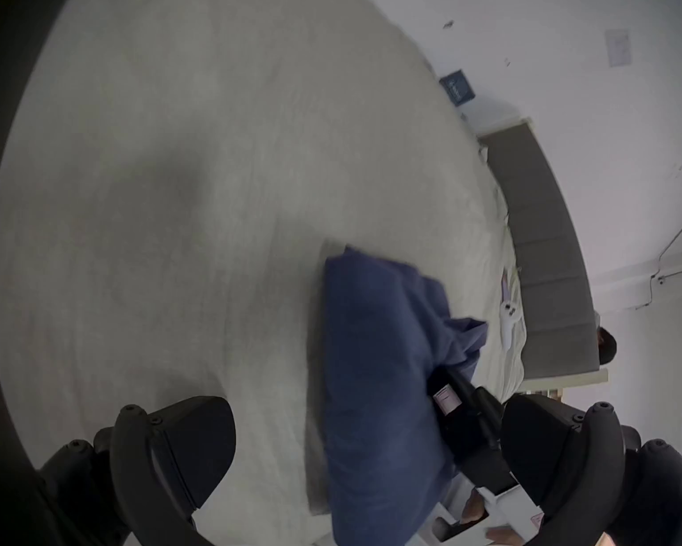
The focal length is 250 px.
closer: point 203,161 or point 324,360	Point 203,161.
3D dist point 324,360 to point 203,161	0.12m.
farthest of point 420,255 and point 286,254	Point 420,255.
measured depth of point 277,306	0.12m.
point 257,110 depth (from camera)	0.13m.
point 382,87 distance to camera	0.27m.
